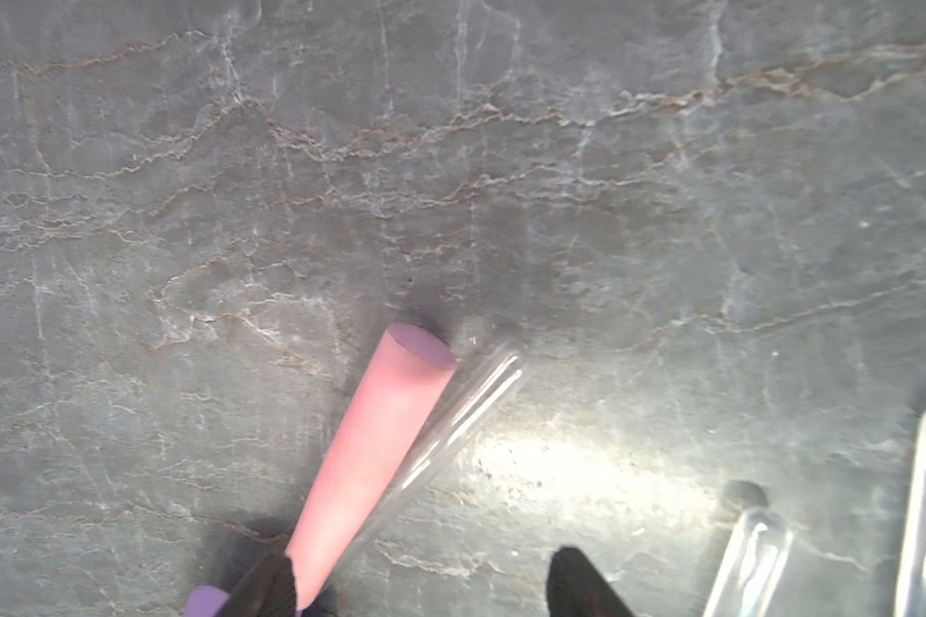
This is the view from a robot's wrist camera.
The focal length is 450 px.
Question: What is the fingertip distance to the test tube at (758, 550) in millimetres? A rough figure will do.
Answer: ~127 mm.

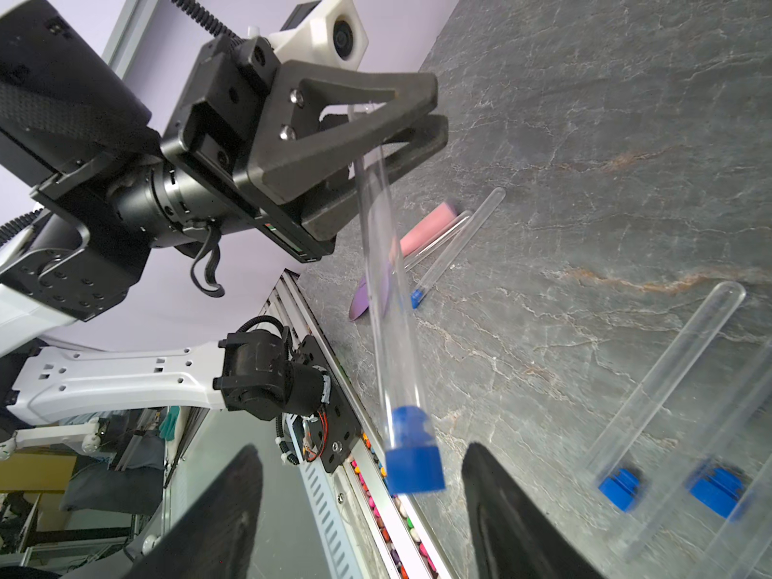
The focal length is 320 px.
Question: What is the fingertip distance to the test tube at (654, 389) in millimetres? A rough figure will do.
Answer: ~227 mm.

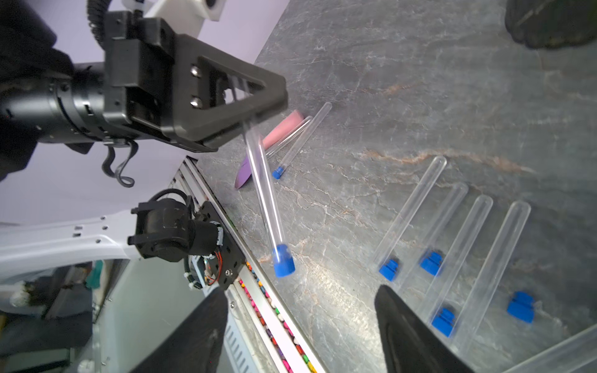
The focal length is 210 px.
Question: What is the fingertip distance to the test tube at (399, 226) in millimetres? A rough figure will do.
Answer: ~201 mm.

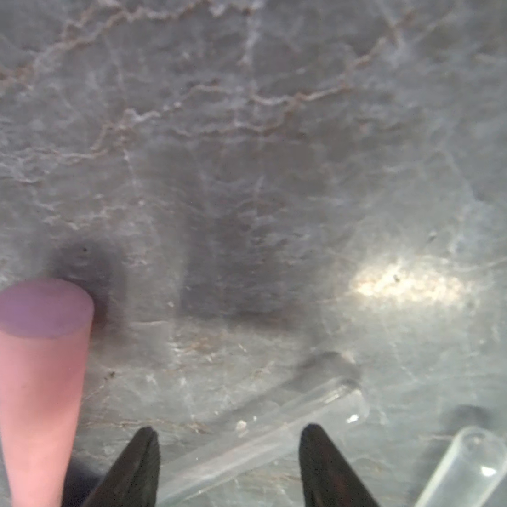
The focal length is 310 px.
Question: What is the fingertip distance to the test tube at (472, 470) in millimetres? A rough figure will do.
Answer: ~87 mm.

